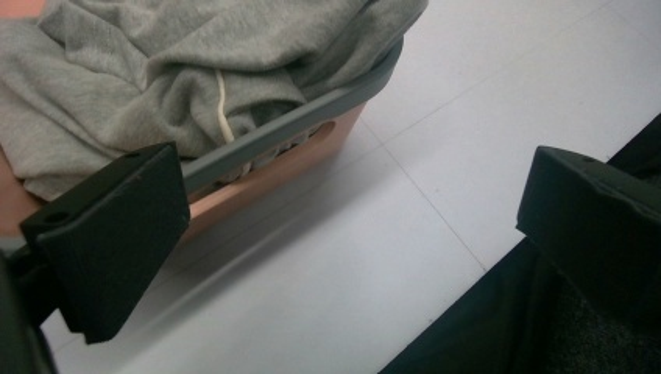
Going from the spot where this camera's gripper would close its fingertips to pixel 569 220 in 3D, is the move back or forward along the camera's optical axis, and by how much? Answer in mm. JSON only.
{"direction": "back", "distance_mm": 34}

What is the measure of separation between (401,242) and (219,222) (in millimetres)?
112

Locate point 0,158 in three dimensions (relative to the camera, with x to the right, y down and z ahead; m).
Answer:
(-0.153, -0.014, 0.156)

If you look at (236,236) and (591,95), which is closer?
(236,236)

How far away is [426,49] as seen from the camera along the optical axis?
0.913 ft

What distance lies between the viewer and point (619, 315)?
0.211 feet

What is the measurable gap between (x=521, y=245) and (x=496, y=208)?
29mm

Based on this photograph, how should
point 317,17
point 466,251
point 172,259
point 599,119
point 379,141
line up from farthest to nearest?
point 599,119 → point 379,141 → point 466,251 → point 172,259 → point 317,17

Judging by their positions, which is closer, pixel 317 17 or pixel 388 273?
pixel 317 17

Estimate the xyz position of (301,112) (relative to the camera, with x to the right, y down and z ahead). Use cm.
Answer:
(-1.1, -2.9, 13.2)

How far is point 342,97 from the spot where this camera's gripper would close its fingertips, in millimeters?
45

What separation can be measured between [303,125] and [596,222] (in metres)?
0.100

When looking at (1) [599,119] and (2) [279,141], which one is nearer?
(2) [279,141]

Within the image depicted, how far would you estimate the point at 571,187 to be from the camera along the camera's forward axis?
2.86 inches

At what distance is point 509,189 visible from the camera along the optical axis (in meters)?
0.239

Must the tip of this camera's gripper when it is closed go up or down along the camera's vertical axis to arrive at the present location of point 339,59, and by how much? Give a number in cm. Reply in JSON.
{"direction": "up", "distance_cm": 4.6}

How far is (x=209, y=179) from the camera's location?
4.92 inches

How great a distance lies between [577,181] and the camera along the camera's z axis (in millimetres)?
71

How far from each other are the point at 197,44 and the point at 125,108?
4.8 centimetres

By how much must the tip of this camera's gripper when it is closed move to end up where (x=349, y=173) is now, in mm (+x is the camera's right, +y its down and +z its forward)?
(8, -4, 117)

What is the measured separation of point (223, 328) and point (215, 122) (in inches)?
4.40

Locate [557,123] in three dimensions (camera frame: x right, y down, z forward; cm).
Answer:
(18.1, -5.1, 26.9)

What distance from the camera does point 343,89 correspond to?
13.9cm

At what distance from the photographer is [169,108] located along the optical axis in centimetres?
14.8

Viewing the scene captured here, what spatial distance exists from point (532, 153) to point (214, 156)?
0.773 feet

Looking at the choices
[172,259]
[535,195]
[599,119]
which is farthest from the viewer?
[599,119]

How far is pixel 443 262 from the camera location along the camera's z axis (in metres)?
0.212
